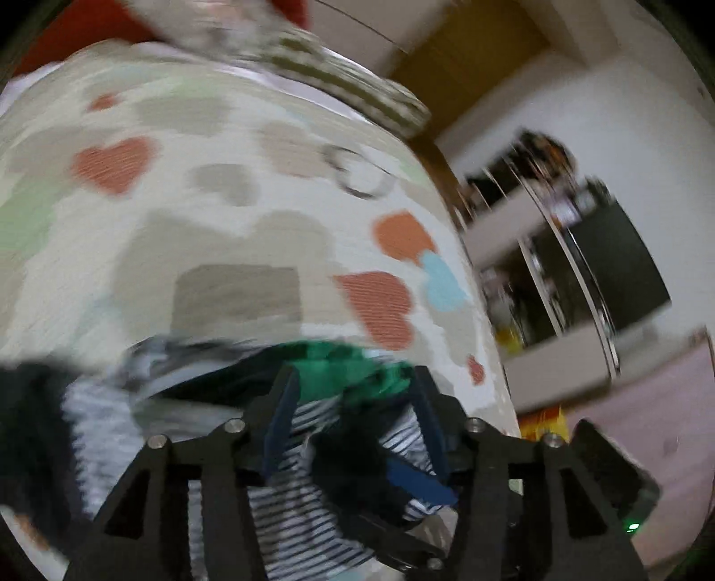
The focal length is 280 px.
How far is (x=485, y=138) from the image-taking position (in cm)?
216.4

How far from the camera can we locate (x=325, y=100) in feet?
1.462

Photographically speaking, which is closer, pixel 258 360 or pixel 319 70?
pixel 258 360

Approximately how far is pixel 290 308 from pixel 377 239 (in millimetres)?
150

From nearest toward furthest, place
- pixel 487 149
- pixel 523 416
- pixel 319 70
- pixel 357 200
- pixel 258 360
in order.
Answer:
1. pixel 258 360
2. pixel 357 200
3. pixel 319 70
4. pixel 523 416
5. pixel 487 149

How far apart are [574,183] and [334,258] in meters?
1.994

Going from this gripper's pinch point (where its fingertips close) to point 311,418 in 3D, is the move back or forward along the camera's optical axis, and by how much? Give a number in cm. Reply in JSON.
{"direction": "forward", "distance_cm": 2.5}

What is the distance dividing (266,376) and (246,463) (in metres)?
0.100

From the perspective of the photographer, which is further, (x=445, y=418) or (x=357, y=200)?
(x=357, y=200)

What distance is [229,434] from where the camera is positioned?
0.072 metres

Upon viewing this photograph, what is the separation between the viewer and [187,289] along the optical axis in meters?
0.164

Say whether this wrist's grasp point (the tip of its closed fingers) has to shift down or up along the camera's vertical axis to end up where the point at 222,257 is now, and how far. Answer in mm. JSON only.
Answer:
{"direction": "up", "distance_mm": 68}

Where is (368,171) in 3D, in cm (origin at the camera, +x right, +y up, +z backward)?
(2.1, 19.2, -37.7)

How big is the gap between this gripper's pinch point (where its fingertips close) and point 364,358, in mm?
78

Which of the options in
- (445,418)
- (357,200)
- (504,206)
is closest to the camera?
(445,418)

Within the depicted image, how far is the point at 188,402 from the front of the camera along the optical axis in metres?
0.130

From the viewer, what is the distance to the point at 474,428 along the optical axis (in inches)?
2.97

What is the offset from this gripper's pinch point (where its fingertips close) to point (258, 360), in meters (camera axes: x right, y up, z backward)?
(-0.060, -0.003, -0.031)

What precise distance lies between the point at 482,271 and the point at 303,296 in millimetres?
1606

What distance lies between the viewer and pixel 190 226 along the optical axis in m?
0.184

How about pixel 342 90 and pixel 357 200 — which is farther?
pixel 342 90

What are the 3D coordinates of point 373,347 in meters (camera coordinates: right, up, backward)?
(0.017, -0.041, -0.241)

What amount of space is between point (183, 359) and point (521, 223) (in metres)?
1.648

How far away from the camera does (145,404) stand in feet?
0.371

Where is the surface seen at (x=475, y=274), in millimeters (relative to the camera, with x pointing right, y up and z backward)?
(736, 160, -1561)

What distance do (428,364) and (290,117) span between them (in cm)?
38.1

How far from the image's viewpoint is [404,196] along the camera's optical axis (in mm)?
399
